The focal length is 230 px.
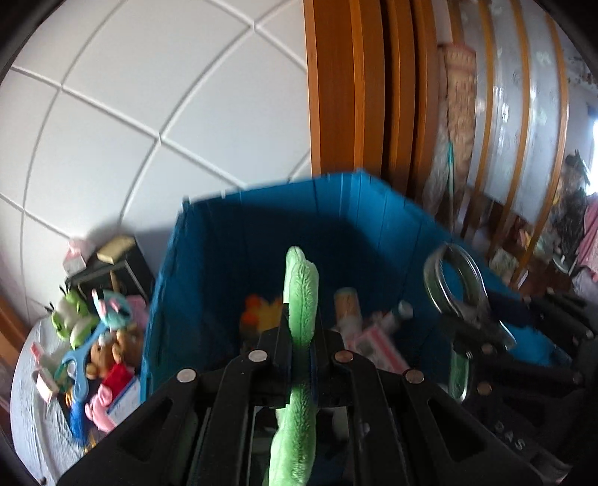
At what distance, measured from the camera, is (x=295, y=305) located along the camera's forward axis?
0.341 ft

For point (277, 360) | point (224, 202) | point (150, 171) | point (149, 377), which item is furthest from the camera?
point (150, 171)

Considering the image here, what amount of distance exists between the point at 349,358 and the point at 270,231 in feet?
1.517

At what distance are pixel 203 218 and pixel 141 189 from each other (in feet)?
0.948

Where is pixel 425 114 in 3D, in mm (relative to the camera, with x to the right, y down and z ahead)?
(447, -486, 606)

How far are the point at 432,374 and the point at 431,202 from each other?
29.47 inches

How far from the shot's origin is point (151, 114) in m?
0.442

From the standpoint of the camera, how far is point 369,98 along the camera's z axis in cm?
51.1

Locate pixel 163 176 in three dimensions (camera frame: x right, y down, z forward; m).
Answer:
(-0.390, -0.219, 0.553)

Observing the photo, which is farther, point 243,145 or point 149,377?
point 243,145

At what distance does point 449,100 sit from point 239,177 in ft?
2.984

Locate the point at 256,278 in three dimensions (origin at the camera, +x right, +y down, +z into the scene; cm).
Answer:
(-10.5, 6.5, 57.4)

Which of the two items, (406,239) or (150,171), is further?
(150,171)

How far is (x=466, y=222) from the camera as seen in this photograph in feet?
3.444

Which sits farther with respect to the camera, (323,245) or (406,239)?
(323,245)

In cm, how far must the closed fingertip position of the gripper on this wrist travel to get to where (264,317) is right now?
34.9

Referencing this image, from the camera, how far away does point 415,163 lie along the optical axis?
73.5 cm

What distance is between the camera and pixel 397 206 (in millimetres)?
376

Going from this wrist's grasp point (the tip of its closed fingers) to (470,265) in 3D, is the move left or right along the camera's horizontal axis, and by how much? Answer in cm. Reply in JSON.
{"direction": "right", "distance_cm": 12.1}

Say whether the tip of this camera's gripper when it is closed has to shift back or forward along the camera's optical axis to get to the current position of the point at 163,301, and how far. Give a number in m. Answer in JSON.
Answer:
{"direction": "forward", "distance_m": 0.086}

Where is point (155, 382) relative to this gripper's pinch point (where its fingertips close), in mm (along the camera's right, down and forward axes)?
(-121, 75, 13)

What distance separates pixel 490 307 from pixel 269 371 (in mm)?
149

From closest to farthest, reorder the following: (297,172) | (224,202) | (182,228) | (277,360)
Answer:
(277,360), (182,228), (224,202), (297,172)

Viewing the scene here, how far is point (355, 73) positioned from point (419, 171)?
1.453 feet

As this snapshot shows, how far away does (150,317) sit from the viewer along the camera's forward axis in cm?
19.2

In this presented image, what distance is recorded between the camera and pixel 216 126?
0.544 m

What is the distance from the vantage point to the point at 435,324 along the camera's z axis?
310 mm
